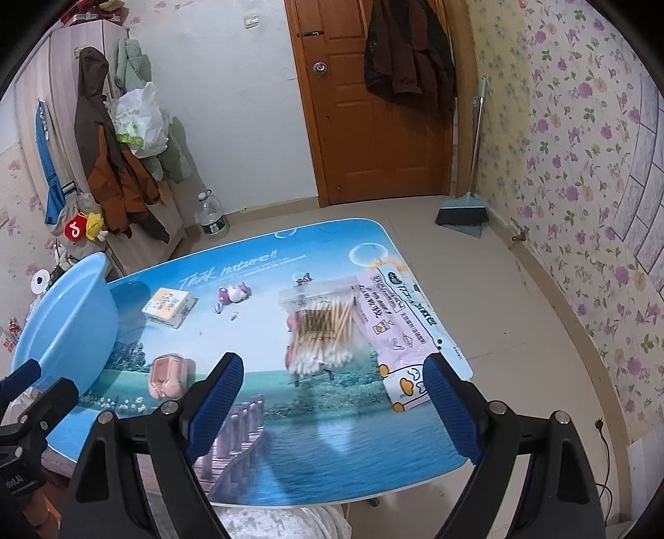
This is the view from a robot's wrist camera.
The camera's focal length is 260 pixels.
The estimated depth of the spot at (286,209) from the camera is 1623 mm.
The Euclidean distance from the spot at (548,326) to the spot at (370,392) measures 1042 mm.
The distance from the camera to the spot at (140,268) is 1087 mm.
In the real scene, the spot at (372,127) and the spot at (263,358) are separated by 1480 mm, point to point.
